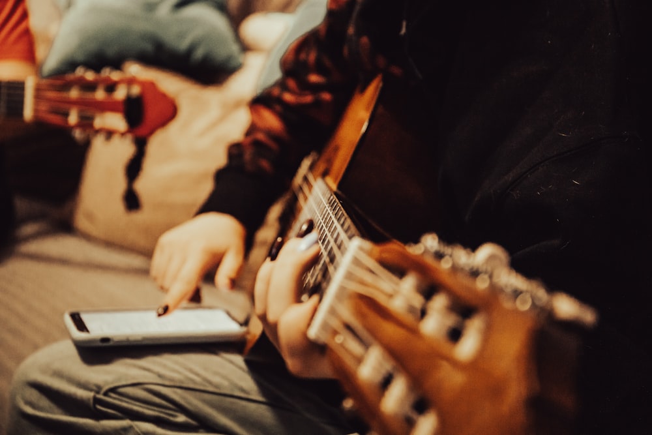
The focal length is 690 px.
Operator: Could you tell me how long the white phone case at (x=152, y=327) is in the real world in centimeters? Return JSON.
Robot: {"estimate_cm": 16}
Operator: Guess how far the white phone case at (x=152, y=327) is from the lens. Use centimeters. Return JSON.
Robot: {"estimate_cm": 61}
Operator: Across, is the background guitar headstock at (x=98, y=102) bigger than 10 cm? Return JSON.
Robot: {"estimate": false}
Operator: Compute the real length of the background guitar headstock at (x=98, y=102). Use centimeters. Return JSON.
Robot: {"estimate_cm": 17}
